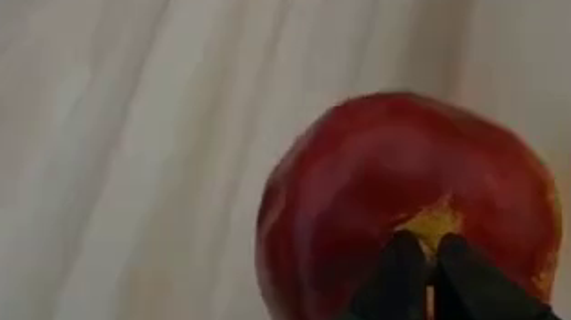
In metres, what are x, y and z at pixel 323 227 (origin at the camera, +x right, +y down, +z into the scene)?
(0.008, 0.014, 0.126)

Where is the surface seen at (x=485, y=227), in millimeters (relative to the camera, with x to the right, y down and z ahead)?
(41, 14, 117)

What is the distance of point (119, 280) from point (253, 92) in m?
0.099

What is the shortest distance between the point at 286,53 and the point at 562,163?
0.456ft

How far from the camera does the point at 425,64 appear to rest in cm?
27.9

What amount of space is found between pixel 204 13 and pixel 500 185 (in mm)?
208

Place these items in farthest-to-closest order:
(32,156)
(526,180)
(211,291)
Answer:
(32,156) → (211,291) → (526,180)

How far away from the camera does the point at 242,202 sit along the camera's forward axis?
10.26 inches

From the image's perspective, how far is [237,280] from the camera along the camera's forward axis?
249 millimetres

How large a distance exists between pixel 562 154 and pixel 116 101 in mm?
205

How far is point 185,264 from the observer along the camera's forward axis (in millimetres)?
253

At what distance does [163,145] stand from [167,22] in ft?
0.208

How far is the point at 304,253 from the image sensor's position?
127 mm

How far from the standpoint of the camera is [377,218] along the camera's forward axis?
0.122 meters

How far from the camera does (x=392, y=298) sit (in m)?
0.076

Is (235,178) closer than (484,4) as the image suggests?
Yes

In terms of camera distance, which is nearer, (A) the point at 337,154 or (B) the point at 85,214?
(A) the point at 337,154

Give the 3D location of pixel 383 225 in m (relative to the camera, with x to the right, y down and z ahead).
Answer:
(0.020, 0.014, 0.121)

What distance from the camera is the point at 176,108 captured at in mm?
278

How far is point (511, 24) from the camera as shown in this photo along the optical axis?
28.3 cm

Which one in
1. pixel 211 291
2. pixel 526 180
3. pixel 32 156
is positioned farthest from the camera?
pixel 32 156

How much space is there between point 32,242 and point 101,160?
43 millimetres

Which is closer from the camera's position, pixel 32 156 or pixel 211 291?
pixel 211 291
